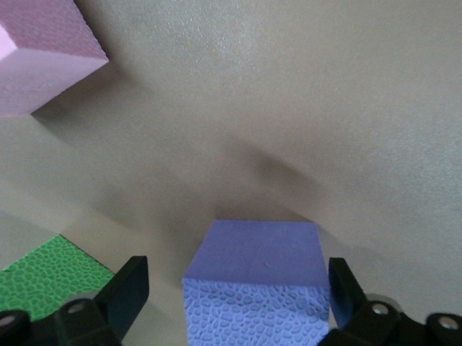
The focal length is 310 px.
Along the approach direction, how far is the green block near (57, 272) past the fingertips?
About 1.4 cm.

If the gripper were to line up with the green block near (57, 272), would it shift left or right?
Left.

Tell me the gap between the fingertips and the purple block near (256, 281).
About 4.1 cm.

